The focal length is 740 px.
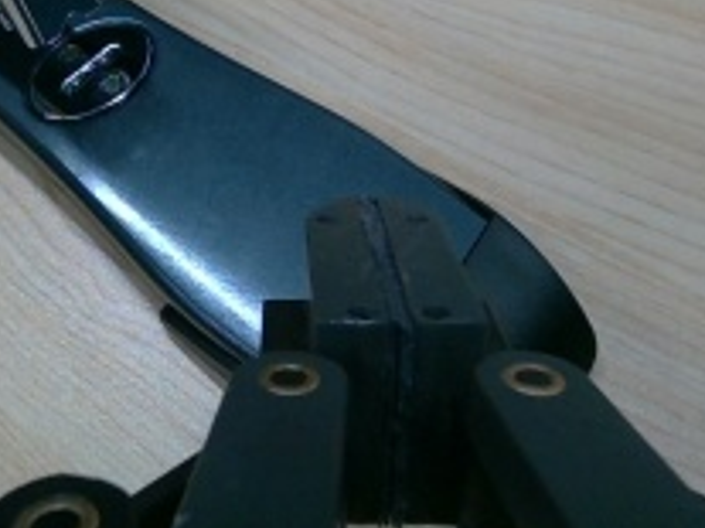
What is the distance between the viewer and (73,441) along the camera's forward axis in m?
0.126

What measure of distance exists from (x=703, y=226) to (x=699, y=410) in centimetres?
3.5

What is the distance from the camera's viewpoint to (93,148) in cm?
13.8

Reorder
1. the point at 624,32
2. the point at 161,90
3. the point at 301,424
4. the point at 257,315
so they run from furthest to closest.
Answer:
the point at 624,32, the point at 161,90, the point at 257,315, the point at 301,424

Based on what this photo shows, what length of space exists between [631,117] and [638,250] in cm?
3.1

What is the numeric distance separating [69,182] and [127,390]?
41 millimetres

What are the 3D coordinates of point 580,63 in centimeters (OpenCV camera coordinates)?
(4.9, -4.3, 15.9)

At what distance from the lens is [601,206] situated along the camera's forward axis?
5.62 inches

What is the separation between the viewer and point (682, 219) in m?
0.141

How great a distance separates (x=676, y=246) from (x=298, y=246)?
0.069 m

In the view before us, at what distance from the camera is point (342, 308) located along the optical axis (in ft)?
0.252

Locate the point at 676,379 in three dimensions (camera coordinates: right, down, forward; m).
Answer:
(0.053, 0.019, 0.127)

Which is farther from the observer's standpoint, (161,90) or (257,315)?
(161,90)

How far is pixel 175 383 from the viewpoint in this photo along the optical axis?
0.130 metres

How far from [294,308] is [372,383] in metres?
0.018

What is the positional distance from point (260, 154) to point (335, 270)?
0.188ft

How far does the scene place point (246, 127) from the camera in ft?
0.452

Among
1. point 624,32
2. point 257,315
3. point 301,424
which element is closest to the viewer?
point 301,424

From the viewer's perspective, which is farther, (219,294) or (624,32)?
(624,32)

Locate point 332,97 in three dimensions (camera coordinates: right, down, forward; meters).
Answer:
(-0.005, -0.036, 0.159)

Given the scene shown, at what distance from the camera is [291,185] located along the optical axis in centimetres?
13.1

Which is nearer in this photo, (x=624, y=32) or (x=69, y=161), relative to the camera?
(x=69, y=161)

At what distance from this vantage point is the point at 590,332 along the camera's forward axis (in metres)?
0.121
